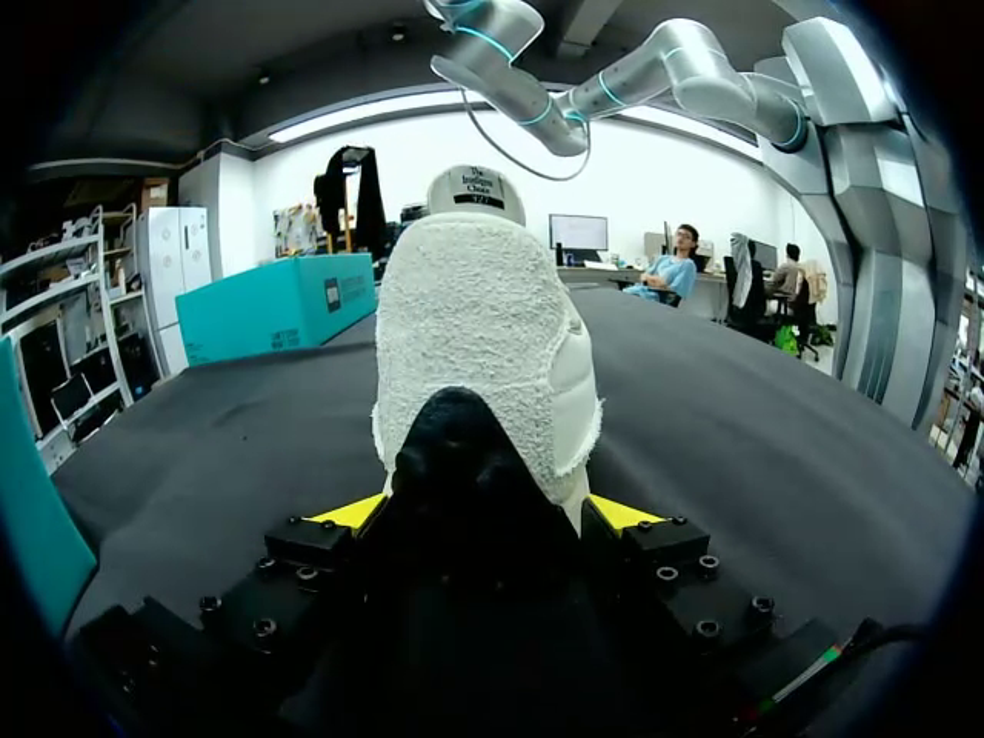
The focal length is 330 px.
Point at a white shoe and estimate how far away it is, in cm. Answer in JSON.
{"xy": [480, 315], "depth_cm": 7.9}
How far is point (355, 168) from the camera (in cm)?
202.2
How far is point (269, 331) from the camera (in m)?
0.399
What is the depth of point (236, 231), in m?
2.429
